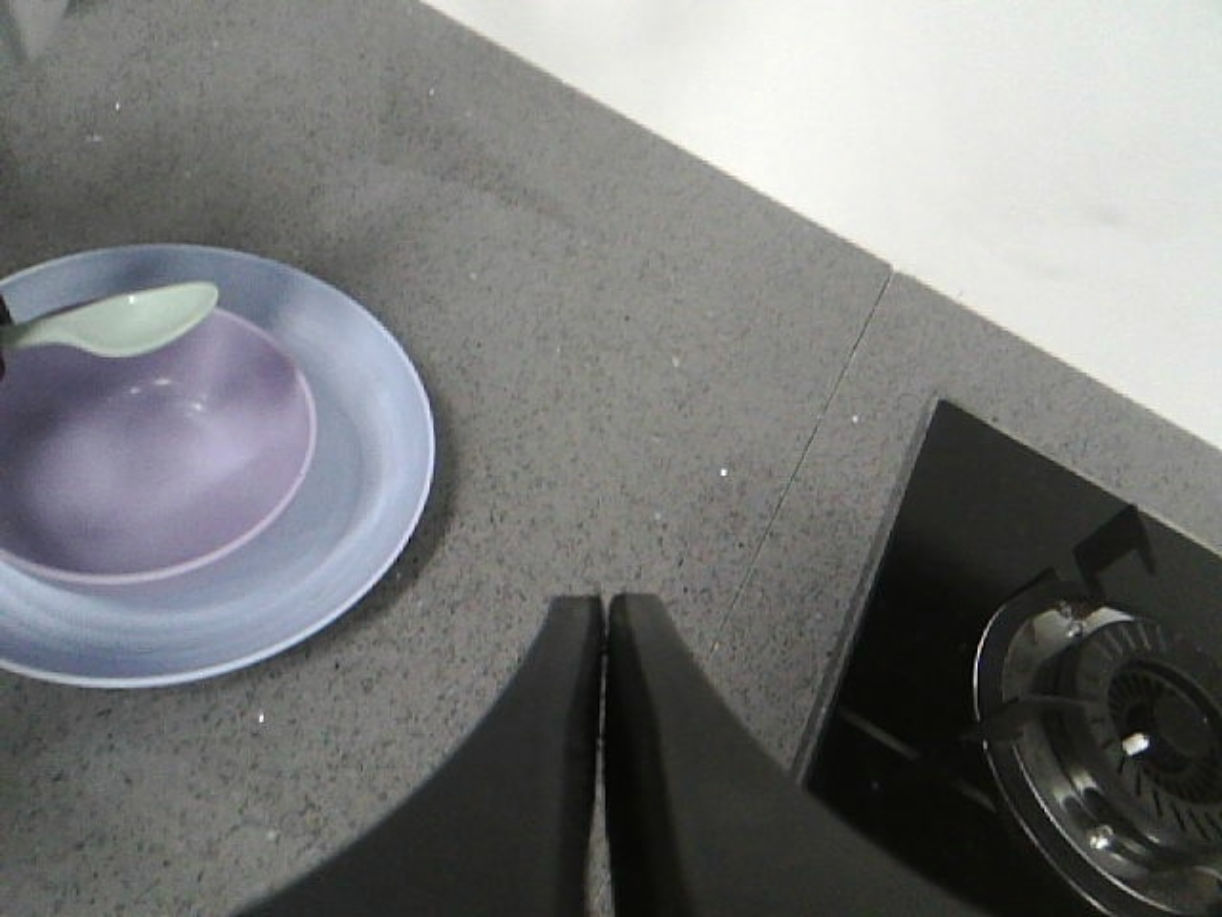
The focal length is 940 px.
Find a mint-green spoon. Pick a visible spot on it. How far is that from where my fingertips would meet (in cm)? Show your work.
Where the fingertips would meet: pixel (613, 659), depth: about 12.0 cm
Mint-green spoon: pixel (138, 323), depth: about 36.0 cm
Ahead = object depth - fingertip depth = 36.0 - 12.0 = 24.0 cm
Right of the fingertips: about -18.0 cm
Down from the fingertips: about -6.8 cm
Total distance = sqrt(ahead^2 + right^2 + down^2) = sqrt(24.0^2 + (-18.0)^2 + (-6.8)^2) = 30.8 cm
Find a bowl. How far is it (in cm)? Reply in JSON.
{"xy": [146, 463], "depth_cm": 40.7}
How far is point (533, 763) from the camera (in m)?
0.078
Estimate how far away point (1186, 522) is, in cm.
57.4
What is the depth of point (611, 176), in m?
0.625
